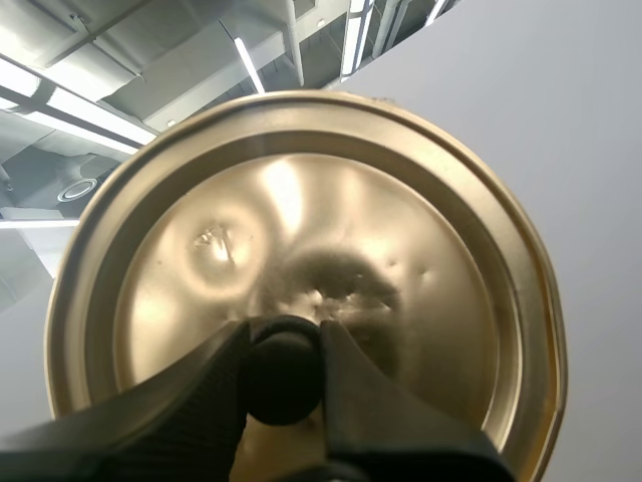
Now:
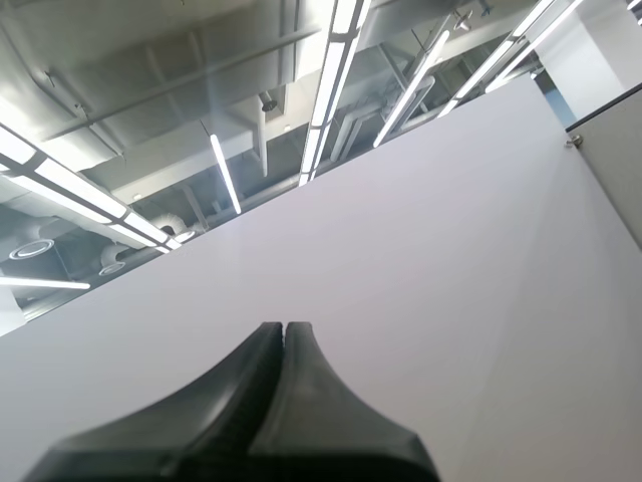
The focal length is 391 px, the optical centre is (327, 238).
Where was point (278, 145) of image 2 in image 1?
[312, 46]
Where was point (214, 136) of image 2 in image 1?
[238, 40]
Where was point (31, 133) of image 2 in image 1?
[30, 57]
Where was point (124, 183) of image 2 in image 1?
[155, 109]
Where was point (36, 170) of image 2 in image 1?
[49, 103]
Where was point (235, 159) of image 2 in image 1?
[267, 69]
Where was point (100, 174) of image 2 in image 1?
[125, 101]
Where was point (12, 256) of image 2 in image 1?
[60, 199]
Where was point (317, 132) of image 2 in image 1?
[357, 21]
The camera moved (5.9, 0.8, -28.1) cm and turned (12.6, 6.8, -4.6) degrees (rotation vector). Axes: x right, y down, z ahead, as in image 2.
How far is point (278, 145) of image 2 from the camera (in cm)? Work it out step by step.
In image 1: (312, 46)
Lens distortion: small
With the camera's turn undone = (312, 46) rotated by (-12.6, -6.8, 4.6) degrees = (279, 140)
Shift in y = 140 - 145 = -5 px, too small to triangulate
Depth by eye ≈ 437.8 cm
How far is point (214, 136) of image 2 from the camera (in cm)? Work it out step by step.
In image 1: (238, 40)
Lens distortion: small
With the camera's turn undone = (238, 40) rotated by (-12.6, -6.8, 4.6) degrees = (209, 127)
Shift in y = 127 - 136 = -9 px, too small to triangulate
Depth by eye ≈ 321.0 cm
